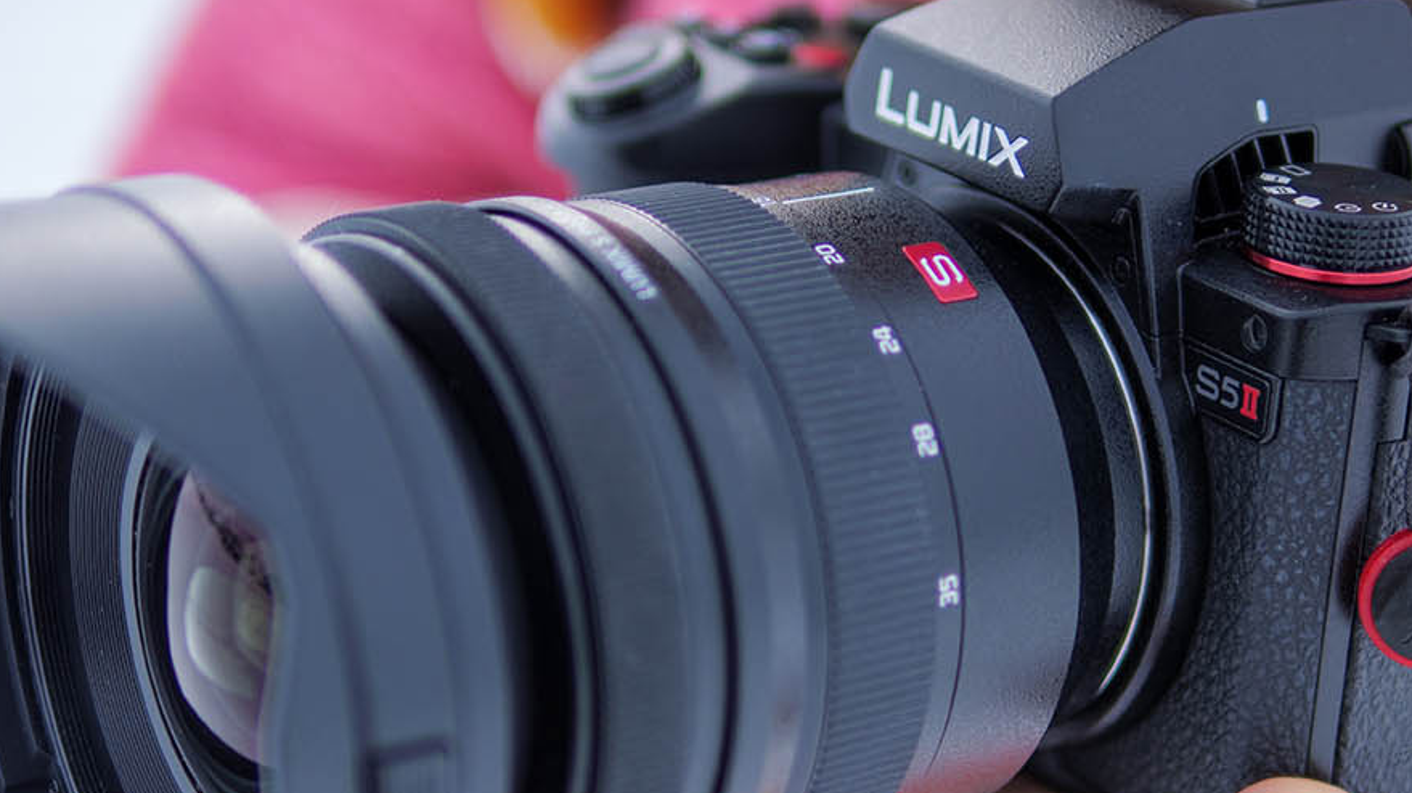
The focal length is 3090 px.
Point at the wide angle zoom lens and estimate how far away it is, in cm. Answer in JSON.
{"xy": [757, 519], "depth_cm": 35.6}
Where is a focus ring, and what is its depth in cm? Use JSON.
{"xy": [842, 501], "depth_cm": 36.4}
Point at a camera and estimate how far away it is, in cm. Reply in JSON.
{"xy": [709, 501], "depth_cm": 35.4}
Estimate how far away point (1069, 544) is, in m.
0.383
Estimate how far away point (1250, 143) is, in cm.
39.6
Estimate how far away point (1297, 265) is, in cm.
37.9
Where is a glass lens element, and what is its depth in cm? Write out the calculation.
Location: (220, 615)
Edges: (206, 483), (240, 755)
Size in pixels = √((240 − 206)² + (755 − 483)²) = 274 px
Real size ≈ 3.2 cm
Depth = focal length × real size ÷ size in pixels = 3090 × 3.2 ÷ 274 = 36.1 cm
